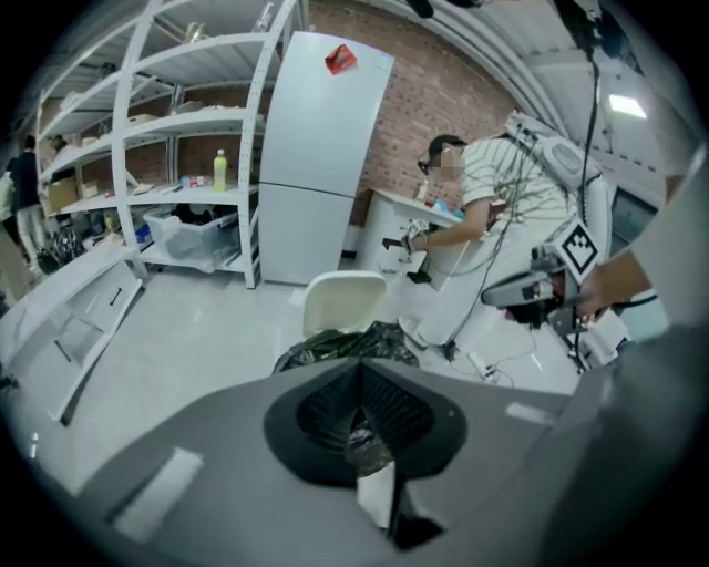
Prompt: How far away does the point at [315, 255] sit from the point where this was shot in feet?
Response: About 3.5 feet from the camera.

Prompt: How far away does the point at [402, 198] sit from the point where this was shot in feet?
Response: About 4.1 feet from the camera.

Prompt: How far away does the point at [419, 184] sit from the point where this was shot in feet?
Response: About 5.1 feet from the camera.

Prompt: How far away does the point at [371, 267] sit from the point where this was shot in feet?
Response: About 4.4 feet from the camera.

Prompt: How far away does the point at [453, 189] sit from the point where this was shot in feet?
Response: About 5.4 feet from the camera.

Prompt: How far away does the point at [219, 233] sit from the point where this was shot in feet?
Response: About 2.6 feet from the camera.

Prompt: i need the depth for the point at [280, 202]
In feet, please.
Response: 2.7 feet, roughly.

